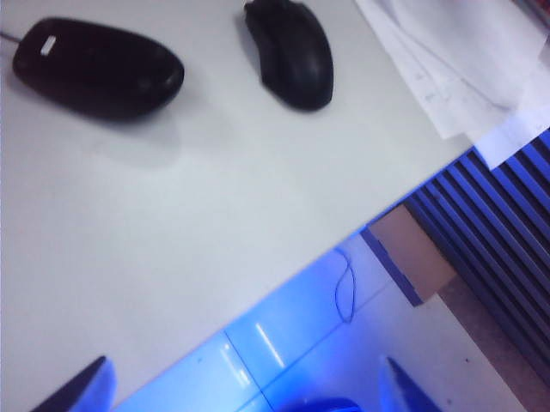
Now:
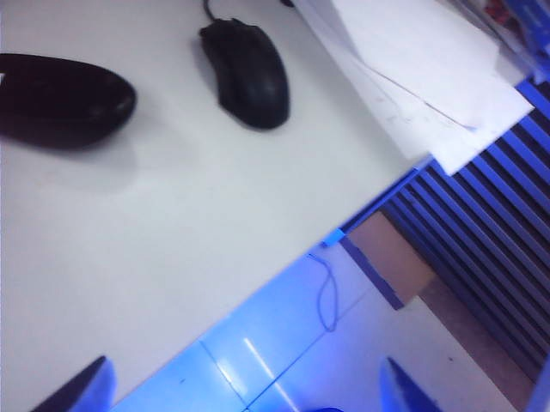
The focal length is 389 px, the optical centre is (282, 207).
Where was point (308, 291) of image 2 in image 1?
[326, 282]
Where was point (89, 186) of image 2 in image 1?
[133, 159]
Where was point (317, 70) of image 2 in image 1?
[361, 54]
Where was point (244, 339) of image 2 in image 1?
[258, 327]
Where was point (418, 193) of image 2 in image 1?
[444, 189]
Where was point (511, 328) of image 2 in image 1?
[531, 332]
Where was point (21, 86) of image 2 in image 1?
[71, 53]
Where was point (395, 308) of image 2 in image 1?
[414, 304]
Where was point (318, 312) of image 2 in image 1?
[335, 304]
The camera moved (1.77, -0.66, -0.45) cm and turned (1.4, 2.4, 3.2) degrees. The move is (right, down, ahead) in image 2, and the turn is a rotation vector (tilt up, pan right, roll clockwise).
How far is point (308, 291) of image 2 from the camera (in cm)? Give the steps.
Same point in image 1: (326, 282)
Lens distortion: small
Corrected for the turn = (326, 282) rotated by (-1.4, -2.4, -3.2) degrees = (314, 289)
Parallax in x = 314 - 308 = 6 px, too small to triangulate
Depth by eye ≈ 110.6 cm
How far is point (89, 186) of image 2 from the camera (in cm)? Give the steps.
Same point in image 1: (133, 159)
Lens distortion: small
Corrected for the turn = (133, 159) rotated by (-1.4, -2.4, -3.2) degrees = (112, 177)
Parallax in x = 112 - 89 = 23 px
Pixels from centre = 112 - 282 = -170 px
Depth = (focal length · move right - pixels from centre · move ahead) / parallax = (389 · 1.77 - (-170) · (-0.45)) / 23 = (688.53 - 76.5) / 23 = 612.03 / 23 = 26.6 cm
